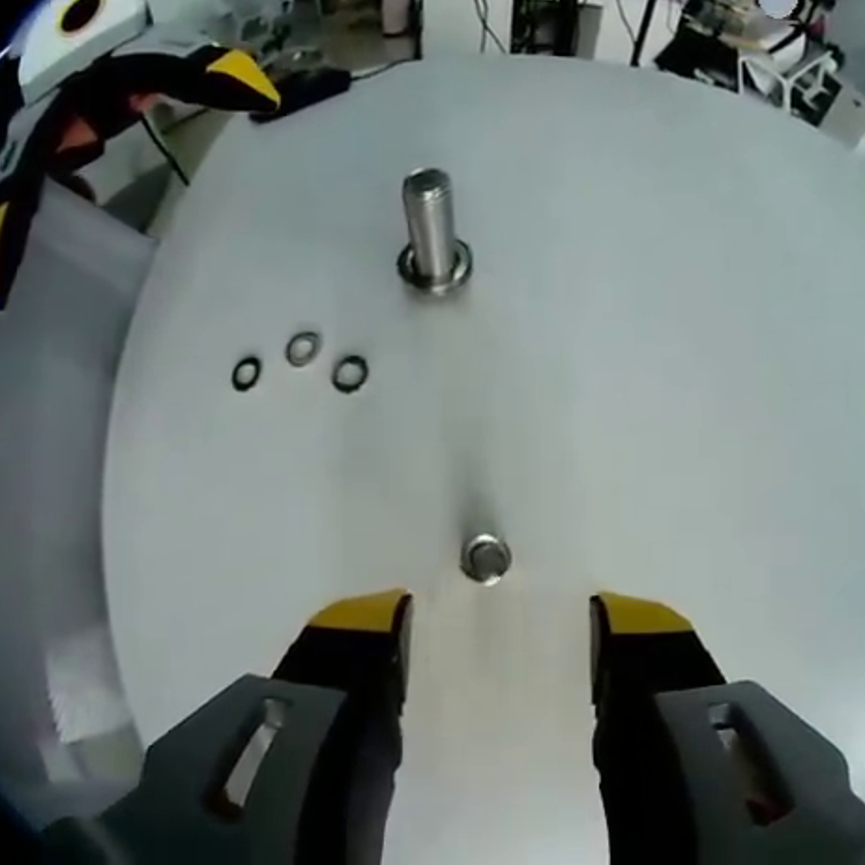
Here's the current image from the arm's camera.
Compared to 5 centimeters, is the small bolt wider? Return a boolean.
False
